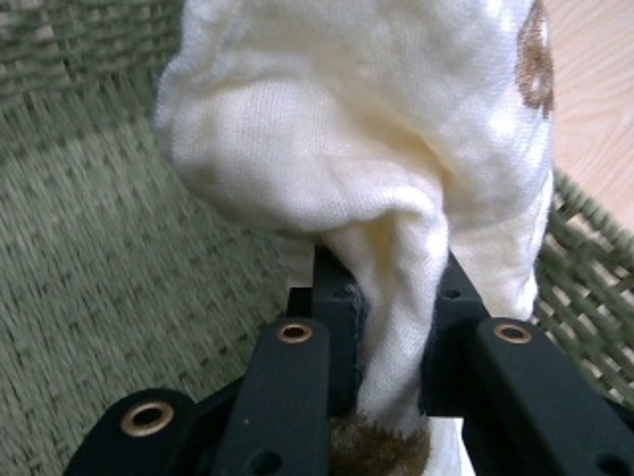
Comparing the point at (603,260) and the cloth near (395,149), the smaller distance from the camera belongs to the cloth near (395,149).
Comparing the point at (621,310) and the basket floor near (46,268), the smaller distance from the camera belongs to the point at (621,310).
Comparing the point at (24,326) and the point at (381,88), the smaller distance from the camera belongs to the point at (381,88).
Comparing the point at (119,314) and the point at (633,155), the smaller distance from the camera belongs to the point at (119,314).
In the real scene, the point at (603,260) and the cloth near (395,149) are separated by 9.4 cm, point to point.
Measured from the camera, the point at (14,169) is 24.1 cm away.
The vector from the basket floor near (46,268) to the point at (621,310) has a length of 24.6 cm.
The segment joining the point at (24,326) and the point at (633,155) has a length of 42.4 cm.
